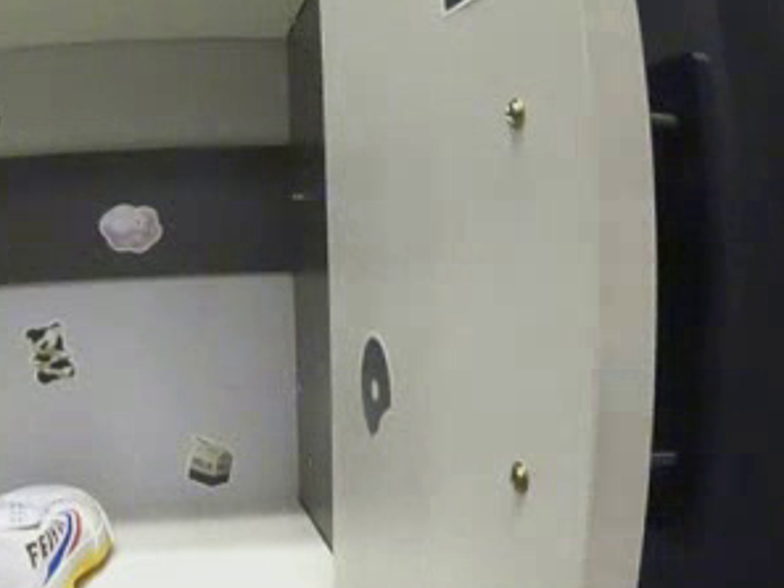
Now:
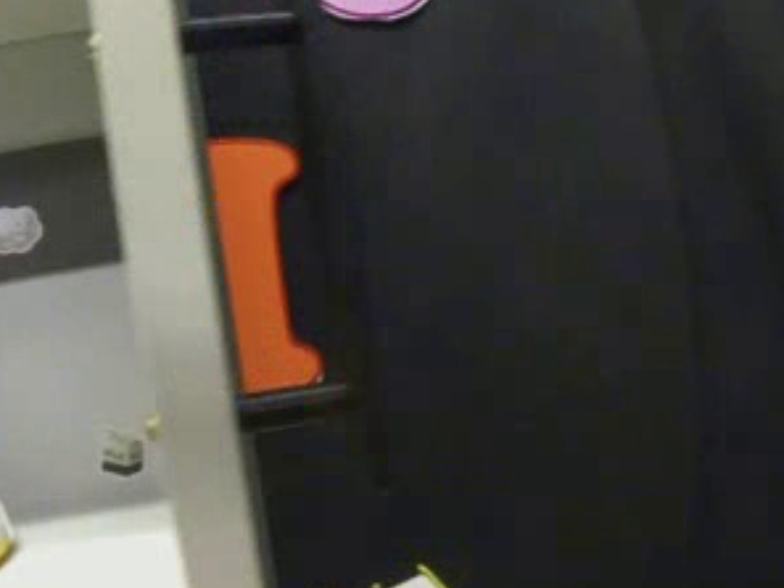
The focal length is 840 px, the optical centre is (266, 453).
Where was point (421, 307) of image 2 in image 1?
hidden
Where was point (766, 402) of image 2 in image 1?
out of view
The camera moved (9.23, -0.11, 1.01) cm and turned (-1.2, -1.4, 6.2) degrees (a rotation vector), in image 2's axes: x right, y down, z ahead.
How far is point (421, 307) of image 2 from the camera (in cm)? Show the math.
Same point in image 1: hidden, so can't triangulate
Depth ~ 81.0 cm
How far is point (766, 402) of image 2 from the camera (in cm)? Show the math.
Same point in image 1: out of view, so can't triangulate
Depth ~ 83.3 cm
